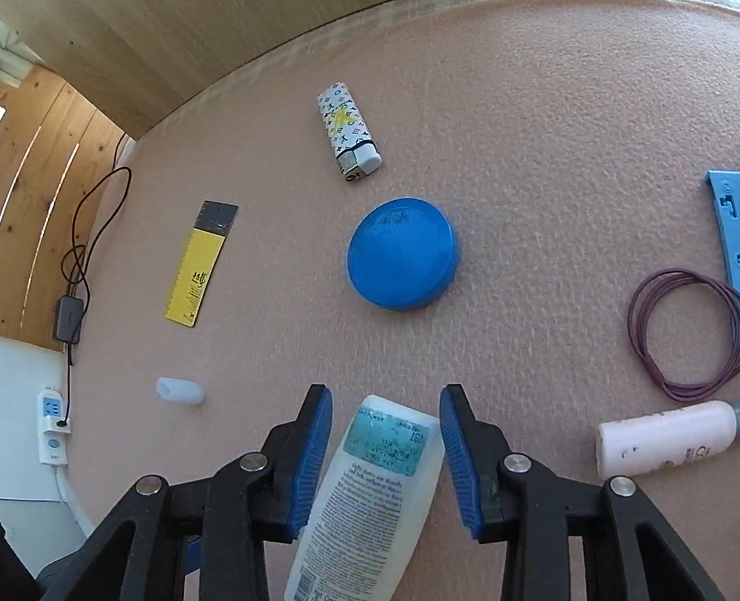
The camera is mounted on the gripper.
The depth at the surface at (199, 521) is 2.4 in.
In this image, the depth of the surface at (569, 369) is roughly 4.6 in.
The photo places the surface at (541, 146) at a depth of 5.5 in.
Measured from the camera, the surface at (611, 392) is 4.2 in away.
When the surface at (300, 150) and the surface at (142, 562) are compared by distance to the camera, the closer is the surface at (142, 562).
The surface at (471, 585) is at a depth of 4.4 in.
Taking depth into account, the surface at (142, 562) and the surface at (611, 392) are 5.8 in apart.
The vector from the surface at (471, 585) to the surface at (300, 150) has a length of 10.2 in.
